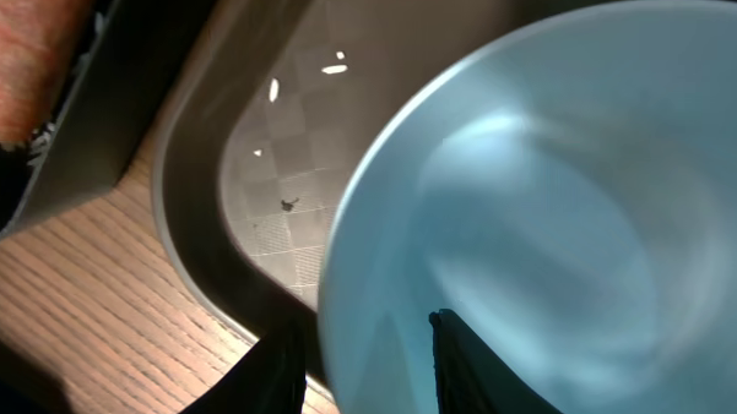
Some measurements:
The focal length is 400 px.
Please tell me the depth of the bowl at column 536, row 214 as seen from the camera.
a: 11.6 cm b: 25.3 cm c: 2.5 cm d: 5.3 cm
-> a
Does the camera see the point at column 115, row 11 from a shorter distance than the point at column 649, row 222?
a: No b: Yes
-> b
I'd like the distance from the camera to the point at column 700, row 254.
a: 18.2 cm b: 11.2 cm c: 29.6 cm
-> b
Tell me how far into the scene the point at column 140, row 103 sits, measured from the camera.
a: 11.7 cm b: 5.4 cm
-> a
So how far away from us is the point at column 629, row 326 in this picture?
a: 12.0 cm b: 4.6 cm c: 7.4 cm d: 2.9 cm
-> a
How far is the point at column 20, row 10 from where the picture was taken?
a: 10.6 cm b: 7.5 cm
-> a
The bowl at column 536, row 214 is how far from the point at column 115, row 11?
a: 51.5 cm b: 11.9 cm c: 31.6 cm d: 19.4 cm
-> b
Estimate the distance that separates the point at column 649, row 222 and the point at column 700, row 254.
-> 1.6 cm.
